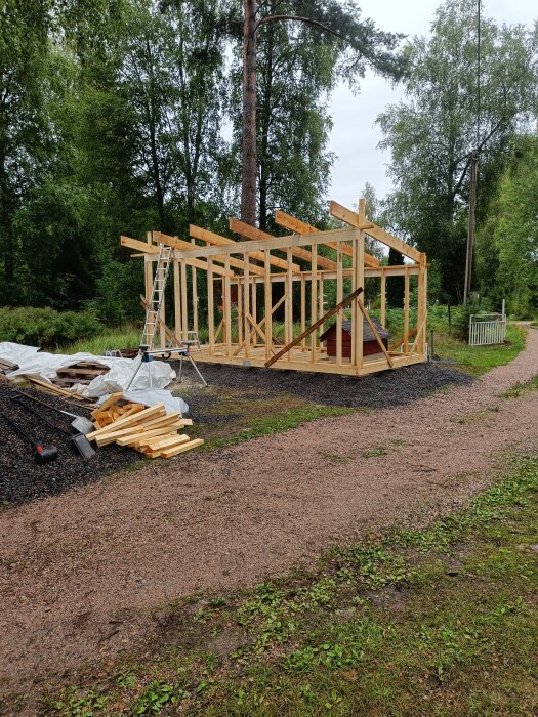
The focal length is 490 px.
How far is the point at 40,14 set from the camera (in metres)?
7.77

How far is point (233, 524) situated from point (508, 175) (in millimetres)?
27482

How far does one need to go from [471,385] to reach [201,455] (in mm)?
6207

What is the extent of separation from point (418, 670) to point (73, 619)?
173 cm

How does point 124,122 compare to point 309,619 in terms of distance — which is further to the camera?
point 124,122

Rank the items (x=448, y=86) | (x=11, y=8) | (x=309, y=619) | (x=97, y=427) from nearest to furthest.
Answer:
(x=309, y=619)
(x=97, y=427)
(x=11, y=8)
(x=448, y=86)

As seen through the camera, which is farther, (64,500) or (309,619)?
(64,500)

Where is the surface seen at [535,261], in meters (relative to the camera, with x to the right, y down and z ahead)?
(17.36, -6.31, 31.89)

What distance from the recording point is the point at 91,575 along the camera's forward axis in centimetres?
298

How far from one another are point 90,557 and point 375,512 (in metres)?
2.05

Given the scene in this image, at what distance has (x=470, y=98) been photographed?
80.6 ft

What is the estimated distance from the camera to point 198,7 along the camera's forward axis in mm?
14891

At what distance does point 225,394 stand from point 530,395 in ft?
16.8

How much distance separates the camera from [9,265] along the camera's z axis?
18.3 meters

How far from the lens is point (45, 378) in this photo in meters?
8.56

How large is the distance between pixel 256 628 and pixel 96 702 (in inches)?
30.1

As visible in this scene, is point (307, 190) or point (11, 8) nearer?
point (11, 8)

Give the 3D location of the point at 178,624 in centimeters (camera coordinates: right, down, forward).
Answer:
(-46, 134, 247)

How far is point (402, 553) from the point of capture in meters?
3.09

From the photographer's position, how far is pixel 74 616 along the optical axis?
8.48 ft

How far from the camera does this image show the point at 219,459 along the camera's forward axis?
5.11 meters

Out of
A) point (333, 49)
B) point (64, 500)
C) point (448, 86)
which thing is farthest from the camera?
point (448, 86)

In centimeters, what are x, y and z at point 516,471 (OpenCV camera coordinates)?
(230, 105, 454)
